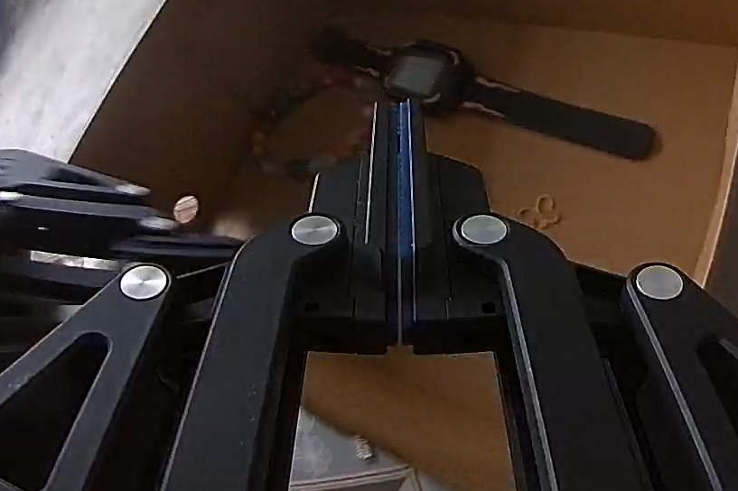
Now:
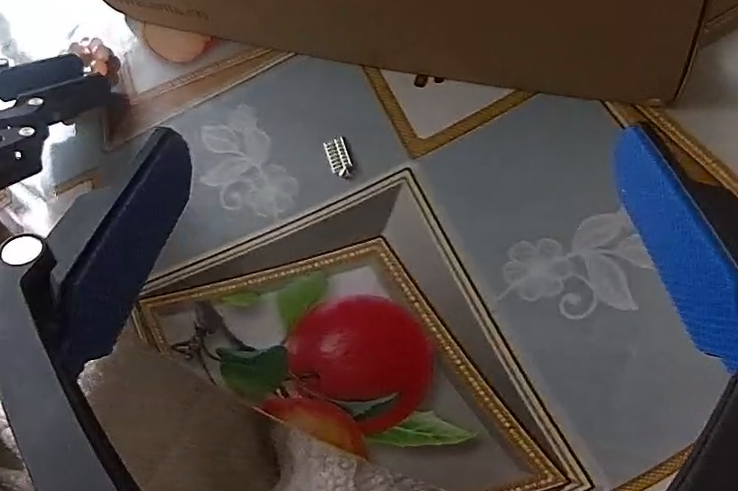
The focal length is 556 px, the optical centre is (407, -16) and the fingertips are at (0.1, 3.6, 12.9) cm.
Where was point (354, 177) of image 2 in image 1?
[372, 463]
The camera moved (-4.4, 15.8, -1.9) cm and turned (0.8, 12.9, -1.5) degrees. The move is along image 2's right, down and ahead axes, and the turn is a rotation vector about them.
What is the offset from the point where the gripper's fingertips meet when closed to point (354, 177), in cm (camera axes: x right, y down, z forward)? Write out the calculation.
In image 1: (372, 463)
Lens distortion: too large to triangulate
Estimated depth: about 19.7 cm
Right of the camera: about -2.0 cm
Down from the camera: about 7.2 cm
From the fingertips = (right, down, depth) - fingertips = (-2.0, 7.2, 19.7) - (0.1, 3.6, 12.9) = (-2.1, 3.6, 6.8) cm
Would closing now pinch that exact spot? no
